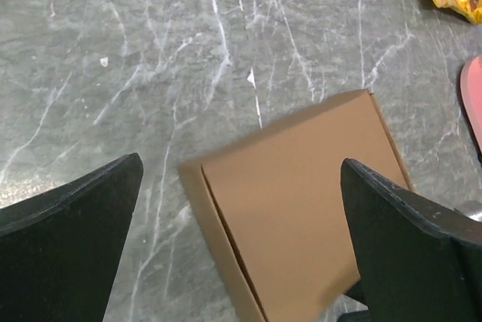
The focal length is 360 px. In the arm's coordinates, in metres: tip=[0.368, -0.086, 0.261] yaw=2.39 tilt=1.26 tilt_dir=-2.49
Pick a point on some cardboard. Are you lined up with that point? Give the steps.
Cardboard: pixel (266, 197)
Going straight down, the gripper lands at: (130, 211)
Gap right in the image ≈ 0.117 m
Gap up in the image ≈ 0.016 m
Image right, in the arm's axes = (cos(yaw), sin(yaw)) = (cos(2.39), sin(2.39)) = (-0.731, 0.683)
Image up, in the arm's axes = (-sin(yaw), cos(yaw)) = (-0.683, -0.731)
Move = gap right × image right + gap up × image up = 0.117 × (-0.731, 0.683) + 0.016 × (-0.683, -0.731) = (-0.096, 0.068) m
New position = tip + move = (0.368, -0.086) + (-0.096, 0.068) = (0.272, -0.018) m
Distance to move = √((-0.096)² + 0.068²) = 0.118 m
Lined up (within 0.02 m)? 0.118 ≥ 0.02, so no
